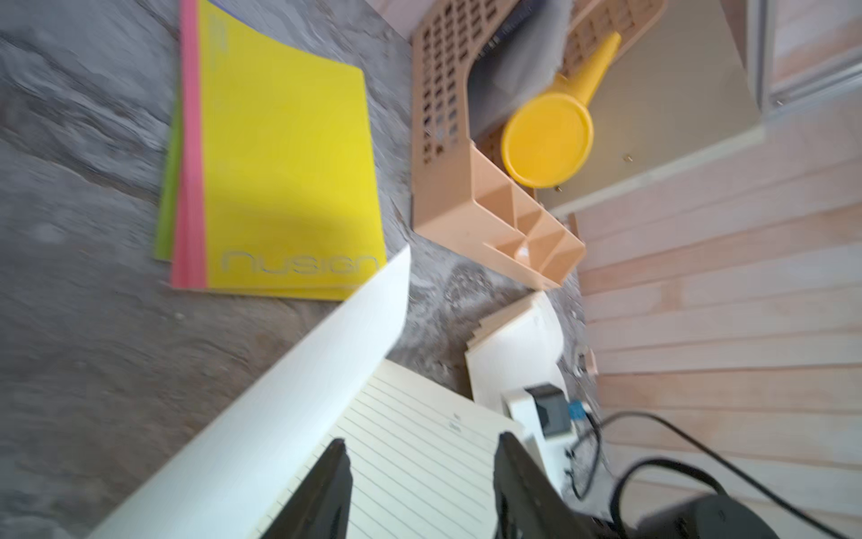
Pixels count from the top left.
gripper lateral delta to the yellow notebook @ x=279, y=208 (centimetres; use signs: + is left) ... +10.9
Fingers up or down in cam image for the yellow notebook ... up
TCP advance needed to reach the yellow notebook (centimetres) ... 16.4
